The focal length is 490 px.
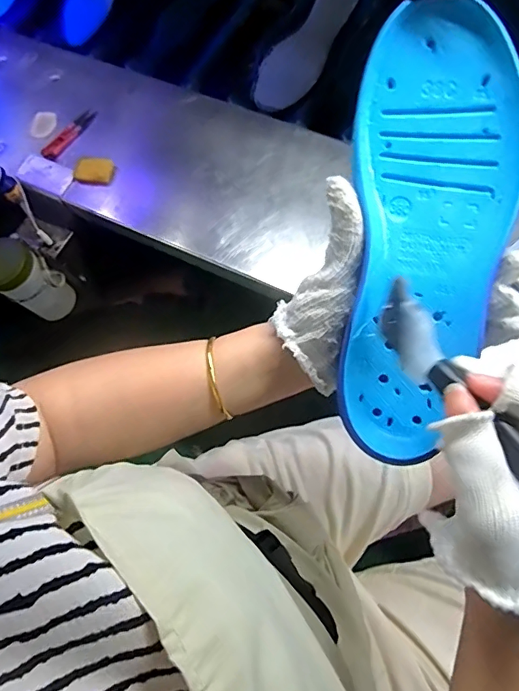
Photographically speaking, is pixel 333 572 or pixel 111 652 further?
pixel 333 572

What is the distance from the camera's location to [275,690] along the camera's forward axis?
0.195m

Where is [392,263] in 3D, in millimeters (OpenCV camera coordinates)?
(81, -50, 291)

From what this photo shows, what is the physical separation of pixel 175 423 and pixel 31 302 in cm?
49.2

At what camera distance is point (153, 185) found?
677 millimetres

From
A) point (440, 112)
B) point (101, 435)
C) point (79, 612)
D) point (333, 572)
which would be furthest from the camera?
point (333, 572)

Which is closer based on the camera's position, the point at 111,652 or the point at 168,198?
the point at 111,652

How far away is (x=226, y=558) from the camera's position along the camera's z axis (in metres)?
0.231

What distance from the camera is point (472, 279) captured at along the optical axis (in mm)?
280

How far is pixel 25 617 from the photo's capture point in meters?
0.174

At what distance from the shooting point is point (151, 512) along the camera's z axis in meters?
0.231

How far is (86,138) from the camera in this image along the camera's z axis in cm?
71.1

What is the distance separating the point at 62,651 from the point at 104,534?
41 millimetres

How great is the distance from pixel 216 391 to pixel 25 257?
1.607ft

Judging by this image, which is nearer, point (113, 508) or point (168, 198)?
point (113, 508)

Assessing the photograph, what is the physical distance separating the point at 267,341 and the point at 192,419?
8.1 cm

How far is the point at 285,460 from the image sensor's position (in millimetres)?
483

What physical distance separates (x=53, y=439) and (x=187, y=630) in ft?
0.608

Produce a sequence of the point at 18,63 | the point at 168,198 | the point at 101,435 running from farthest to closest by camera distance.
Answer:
the point at 18,63, the point at 168,198, the point at 101,435

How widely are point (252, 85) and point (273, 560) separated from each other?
671 millimetres

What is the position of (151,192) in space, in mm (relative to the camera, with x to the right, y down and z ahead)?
(-149, -212, 672)

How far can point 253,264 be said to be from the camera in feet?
2.003

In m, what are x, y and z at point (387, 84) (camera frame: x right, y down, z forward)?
(0.076, -0.155, 0.279)
